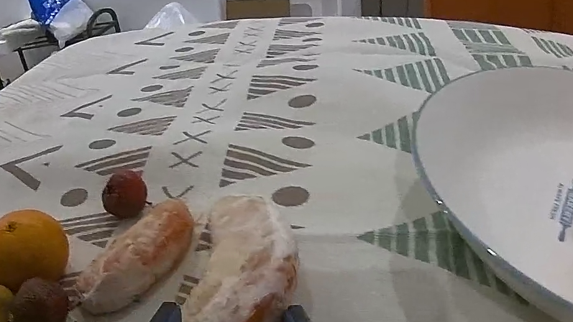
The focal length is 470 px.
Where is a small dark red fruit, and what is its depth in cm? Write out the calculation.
Position in the image: (126, 193)
Endpoints: (124, 170), (124, 218)
Span in pixels = 218 - 170 = 48 px
True span ≈ 2.5 cm
Depth = focal length × true span / span in pixels = 470 × 2.5 / 48 = 24.5 cm
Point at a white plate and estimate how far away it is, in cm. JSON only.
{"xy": [509, 145], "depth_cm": 22.2}
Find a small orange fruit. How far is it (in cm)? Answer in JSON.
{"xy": [26, 243], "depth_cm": 19.0}
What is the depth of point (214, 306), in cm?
13.7
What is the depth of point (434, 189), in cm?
16.2
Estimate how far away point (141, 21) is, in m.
1.81
